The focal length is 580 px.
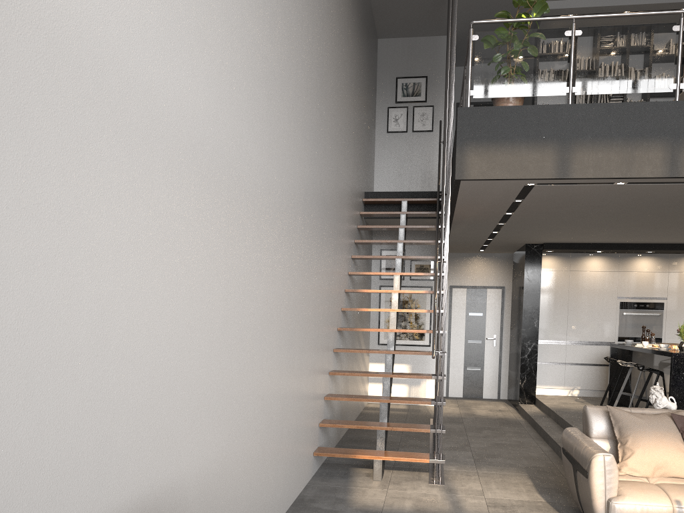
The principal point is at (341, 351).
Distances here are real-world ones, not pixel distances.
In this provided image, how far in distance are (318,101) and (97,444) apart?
13.3 feet

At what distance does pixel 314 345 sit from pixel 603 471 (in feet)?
8.36

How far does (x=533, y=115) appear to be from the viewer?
15.9ft

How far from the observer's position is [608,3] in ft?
26.1

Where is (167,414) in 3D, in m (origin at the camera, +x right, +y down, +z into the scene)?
(-0.69, 0.25, 2.33)

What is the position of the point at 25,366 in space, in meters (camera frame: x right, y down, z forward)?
(-0.81, 0.04, 1.50)

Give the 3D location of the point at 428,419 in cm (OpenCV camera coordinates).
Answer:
(125, 97, 843)

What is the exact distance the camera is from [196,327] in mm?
2587

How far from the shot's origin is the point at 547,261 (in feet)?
30.9

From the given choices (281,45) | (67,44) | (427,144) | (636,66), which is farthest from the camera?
(427,144)

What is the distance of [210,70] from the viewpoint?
2.65 meters

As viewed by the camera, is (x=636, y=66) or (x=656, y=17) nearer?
(x=636, y=66)

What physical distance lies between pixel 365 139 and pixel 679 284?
17.7 feet

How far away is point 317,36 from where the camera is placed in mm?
4892

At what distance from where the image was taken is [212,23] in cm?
264

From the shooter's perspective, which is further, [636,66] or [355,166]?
[355,166]

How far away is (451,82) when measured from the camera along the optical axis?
596cm

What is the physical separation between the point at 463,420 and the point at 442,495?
12.1 ft

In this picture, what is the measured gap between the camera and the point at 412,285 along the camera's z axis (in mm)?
9642

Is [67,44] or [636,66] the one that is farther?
[636,66]

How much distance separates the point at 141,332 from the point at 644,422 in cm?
365

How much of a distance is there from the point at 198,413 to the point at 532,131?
379cm

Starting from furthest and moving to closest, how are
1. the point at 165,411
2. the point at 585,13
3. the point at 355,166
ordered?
1. the point at 585,13
2. the point at 355,166
3. the point at 165,411
